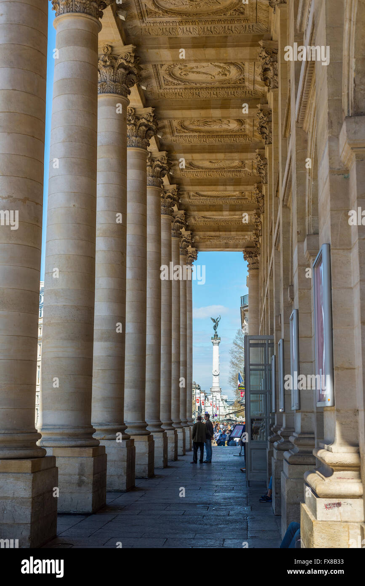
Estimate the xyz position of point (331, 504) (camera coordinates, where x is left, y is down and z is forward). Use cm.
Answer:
(-182, 258, 789)

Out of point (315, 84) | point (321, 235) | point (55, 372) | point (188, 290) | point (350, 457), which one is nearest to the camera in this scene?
point (350, 457)

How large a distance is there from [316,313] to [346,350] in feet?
4.66

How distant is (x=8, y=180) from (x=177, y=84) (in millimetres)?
20859

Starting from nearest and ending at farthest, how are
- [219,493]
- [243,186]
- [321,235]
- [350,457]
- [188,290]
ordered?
1. [350,457]
2. [321,235]
3. [219,493]
4. [243,186]
5. [188,290]

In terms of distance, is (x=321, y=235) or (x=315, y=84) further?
(x=315, y=84)

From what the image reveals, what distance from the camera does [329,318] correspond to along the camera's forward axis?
8.51 metres

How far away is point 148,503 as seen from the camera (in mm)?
20078

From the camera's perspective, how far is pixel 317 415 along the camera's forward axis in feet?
39.0

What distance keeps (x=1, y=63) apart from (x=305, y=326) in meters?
8.70

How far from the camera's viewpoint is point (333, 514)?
25.9 feet

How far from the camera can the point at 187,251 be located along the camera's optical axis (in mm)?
58000

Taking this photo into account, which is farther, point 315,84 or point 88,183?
point 88,183

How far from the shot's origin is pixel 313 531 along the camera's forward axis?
7910mm

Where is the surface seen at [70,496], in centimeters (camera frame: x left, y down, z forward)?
(301, 548, 1745)

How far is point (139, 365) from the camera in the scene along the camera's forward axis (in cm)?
2897

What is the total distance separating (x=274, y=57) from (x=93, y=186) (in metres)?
12.2

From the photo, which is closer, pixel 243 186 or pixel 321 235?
pixel 321 235

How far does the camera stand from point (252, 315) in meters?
61.4

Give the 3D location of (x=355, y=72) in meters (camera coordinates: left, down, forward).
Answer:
(-2.28, -2.90, 8.51)

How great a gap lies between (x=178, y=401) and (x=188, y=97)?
75.9 feet

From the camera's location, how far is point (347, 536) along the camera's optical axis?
775 centimetres

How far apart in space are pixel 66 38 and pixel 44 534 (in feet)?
46.6
